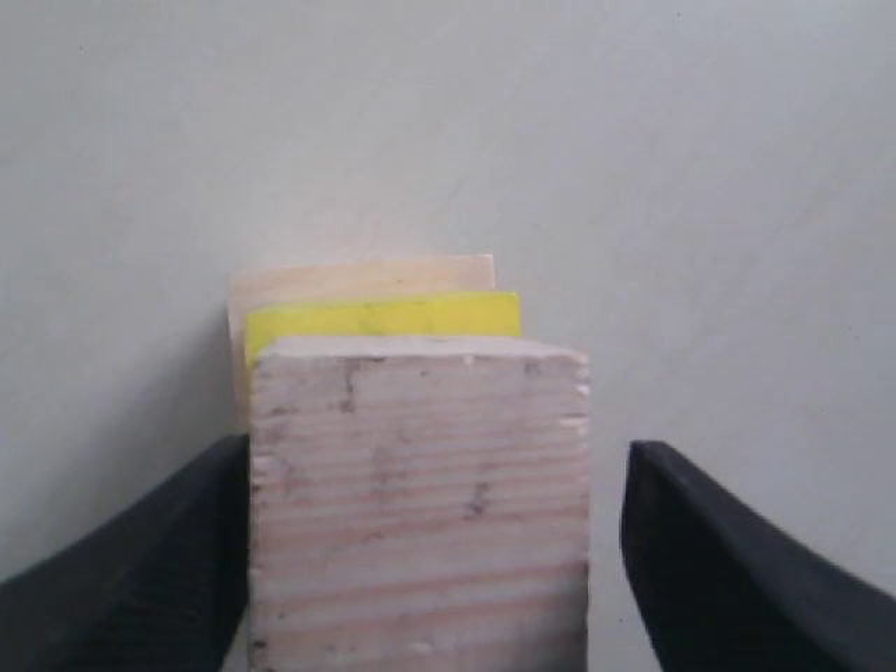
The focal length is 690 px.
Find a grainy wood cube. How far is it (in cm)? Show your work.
Location: (422, 462)
Endpoints: (252, 504), (587, 504)
Size in the image = 587 - 252 = 335 px
Actual size: about 4.9 cm
Depth = focal length * actual size / size in the image = 690 * 4.9 / 335 = 10.1 cm
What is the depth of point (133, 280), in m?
0.270
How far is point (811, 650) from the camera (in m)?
0.064
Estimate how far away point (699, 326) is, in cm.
31.3
